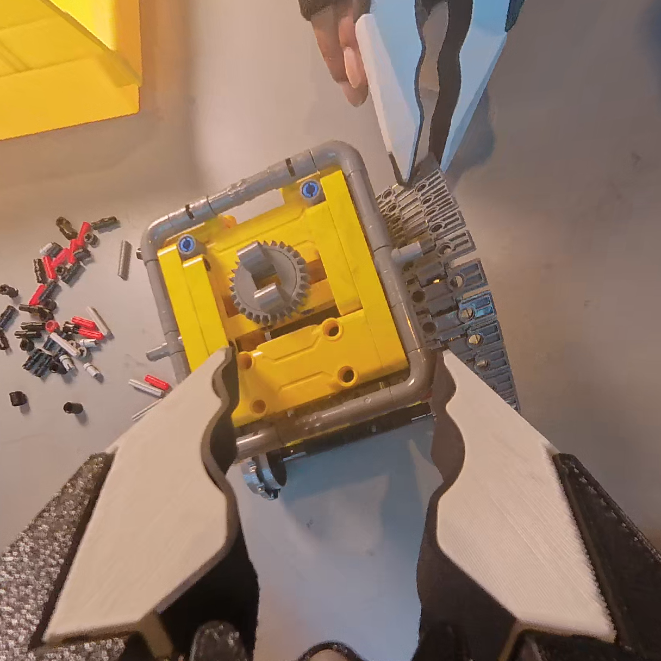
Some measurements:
From the look of it, the point at (370,467) is 241 millimetres from the camera.
From the look of it, the point at (26,472) is 279 millimetres from the camera.
From the look of it, the point at (8,591) is 60 millimetres from the camera.
From the look of it, the point at (284,38) is 318 millimetres from the camera.
From the look of it, the point at (44,253) is 308 millimetres from the camera.
From the look of it, the point at (106,379) is 284 millimetres from the camera.
The distance between the lens and the point at (137,247) is 303 millimetres.
